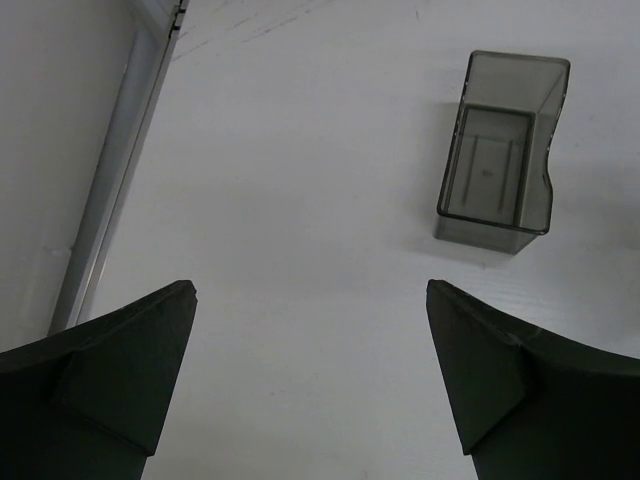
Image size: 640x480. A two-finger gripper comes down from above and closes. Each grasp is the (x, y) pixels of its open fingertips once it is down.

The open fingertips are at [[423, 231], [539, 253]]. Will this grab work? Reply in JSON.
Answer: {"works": false, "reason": "off_balance"}

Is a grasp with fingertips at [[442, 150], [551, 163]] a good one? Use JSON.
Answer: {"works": true}

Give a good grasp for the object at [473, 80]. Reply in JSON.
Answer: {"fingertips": [[443, 146], [551, 164]]}

